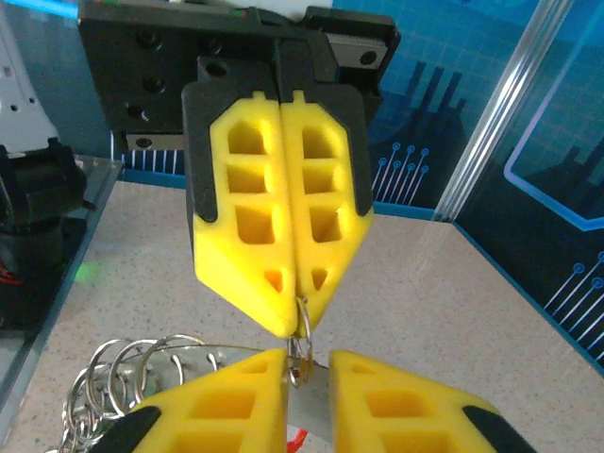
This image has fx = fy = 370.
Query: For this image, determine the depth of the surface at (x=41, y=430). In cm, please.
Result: 28.8
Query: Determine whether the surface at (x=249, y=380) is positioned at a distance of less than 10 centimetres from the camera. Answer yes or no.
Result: yes
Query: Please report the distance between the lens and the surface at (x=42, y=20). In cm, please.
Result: 55.0
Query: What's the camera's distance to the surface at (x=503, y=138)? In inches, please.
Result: 31.1
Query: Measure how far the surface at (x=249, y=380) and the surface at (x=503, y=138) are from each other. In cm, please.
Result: 87.4
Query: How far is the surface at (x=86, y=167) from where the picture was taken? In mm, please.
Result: 638
